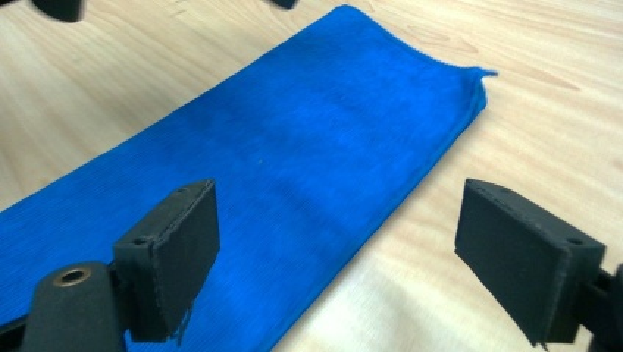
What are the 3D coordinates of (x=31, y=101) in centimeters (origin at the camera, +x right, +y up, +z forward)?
(-21.4, 5.6, 24.2)

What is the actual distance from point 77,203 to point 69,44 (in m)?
0.196

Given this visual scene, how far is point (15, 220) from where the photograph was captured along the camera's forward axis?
0.170m

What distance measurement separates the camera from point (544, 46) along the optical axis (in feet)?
0.803

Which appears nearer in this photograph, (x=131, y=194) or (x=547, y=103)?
(x=131, y=194)

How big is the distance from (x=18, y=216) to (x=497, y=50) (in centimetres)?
33.3

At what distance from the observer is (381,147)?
0.632 ft

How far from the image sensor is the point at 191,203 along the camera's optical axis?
0.081 metres

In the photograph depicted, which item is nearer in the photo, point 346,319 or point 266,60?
point 346,319

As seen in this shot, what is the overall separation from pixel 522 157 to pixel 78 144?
0.281 m

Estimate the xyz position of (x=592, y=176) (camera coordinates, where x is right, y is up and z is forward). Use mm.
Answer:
(155, -1, 174)

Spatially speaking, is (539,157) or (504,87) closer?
(539,157)

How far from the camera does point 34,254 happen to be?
159 mm

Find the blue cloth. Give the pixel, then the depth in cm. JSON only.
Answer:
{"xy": [279, 154], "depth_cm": 19.4}

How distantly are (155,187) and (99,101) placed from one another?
10.6 centimetres

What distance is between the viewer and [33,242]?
0.163 meters

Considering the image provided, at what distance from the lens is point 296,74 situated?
0.234 metres

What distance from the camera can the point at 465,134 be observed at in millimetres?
198
